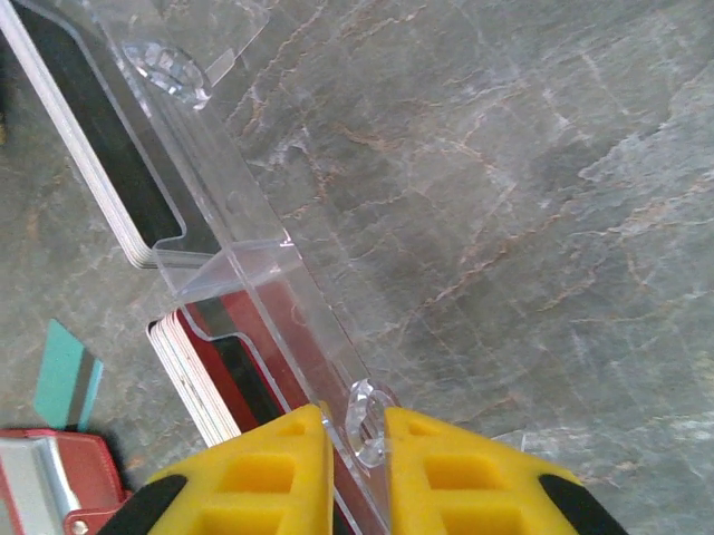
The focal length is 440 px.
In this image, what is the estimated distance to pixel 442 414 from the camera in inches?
7.21

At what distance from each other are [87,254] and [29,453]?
167mm

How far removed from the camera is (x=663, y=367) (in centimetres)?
14.6

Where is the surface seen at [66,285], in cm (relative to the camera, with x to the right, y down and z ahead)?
(-19.0, 1.4, 27.8)

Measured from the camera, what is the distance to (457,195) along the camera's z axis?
0.541 ft

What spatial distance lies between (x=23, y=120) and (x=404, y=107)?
9.73 inches

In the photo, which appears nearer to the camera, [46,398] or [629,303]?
[629,303]

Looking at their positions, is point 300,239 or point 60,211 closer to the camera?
point 300,239

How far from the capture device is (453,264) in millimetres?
170

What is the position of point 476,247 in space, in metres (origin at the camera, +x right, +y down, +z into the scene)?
(0.044, -0.006, 0.165)

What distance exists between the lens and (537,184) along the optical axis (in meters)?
0.15

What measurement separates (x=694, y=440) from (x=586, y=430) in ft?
0.11

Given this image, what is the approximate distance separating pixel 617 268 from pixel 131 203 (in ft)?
0.49

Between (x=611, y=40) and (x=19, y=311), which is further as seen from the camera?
(x=19, y=311)

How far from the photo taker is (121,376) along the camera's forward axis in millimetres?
270

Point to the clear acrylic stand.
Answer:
(257,268)

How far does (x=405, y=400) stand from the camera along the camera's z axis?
0.19 m

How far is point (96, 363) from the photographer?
27.9 cm
